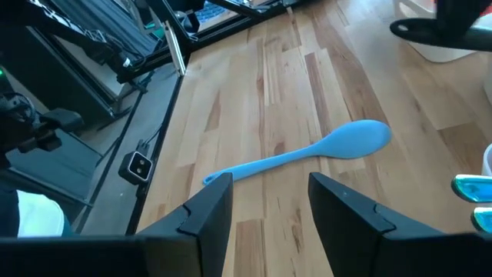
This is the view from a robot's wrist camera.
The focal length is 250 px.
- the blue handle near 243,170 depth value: 37.3 cm
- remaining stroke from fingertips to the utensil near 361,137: 21.1 cm
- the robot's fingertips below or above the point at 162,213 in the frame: above
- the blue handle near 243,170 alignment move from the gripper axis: left by 2.2 cm, down by 12.0 cm
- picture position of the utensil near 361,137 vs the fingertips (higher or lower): higher
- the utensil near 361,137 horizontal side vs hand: right
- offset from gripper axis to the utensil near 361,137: right by 13.5 cm, down by 5.7 cm
